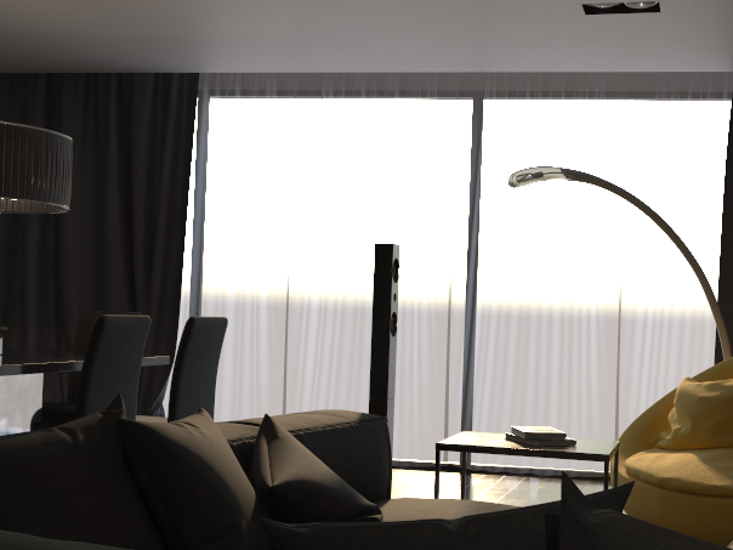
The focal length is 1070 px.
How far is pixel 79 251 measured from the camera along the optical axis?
7335mm

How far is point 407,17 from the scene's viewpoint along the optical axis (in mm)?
5394

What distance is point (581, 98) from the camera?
6.85 metres

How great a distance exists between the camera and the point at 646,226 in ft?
22.0

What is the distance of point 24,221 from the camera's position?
24.0 ft

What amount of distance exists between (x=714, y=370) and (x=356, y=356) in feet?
8.36

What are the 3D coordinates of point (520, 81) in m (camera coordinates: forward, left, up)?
(6.90, -1.00, 1.25)

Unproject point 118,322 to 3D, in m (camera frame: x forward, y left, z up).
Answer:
(3.99, 0.91, -0.18)

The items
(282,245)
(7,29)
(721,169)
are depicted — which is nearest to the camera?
(7,29)

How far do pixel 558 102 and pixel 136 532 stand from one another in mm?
5224

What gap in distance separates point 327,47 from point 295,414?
321 centimetres

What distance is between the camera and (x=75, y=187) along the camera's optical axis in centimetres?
734

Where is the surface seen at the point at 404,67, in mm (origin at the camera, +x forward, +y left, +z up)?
(6474, -236, 1253)

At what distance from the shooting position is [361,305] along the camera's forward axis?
7.08 meters

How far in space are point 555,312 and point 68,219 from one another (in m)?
3.31

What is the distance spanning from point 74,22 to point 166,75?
146cm

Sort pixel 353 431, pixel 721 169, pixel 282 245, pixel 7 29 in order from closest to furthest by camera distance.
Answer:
pixel 353 431, pixel 7 29, pixel 721 169, pixel 282 245

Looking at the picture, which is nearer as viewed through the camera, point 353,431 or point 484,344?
point 353,431

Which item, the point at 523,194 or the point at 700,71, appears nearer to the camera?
the point at 700,71

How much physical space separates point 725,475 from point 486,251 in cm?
295

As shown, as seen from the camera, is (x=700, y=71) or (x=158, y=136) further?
(x=158, y=136)

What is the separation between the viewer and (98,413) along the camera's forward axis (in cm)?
234

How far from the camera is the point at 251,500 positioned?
8.03 ft
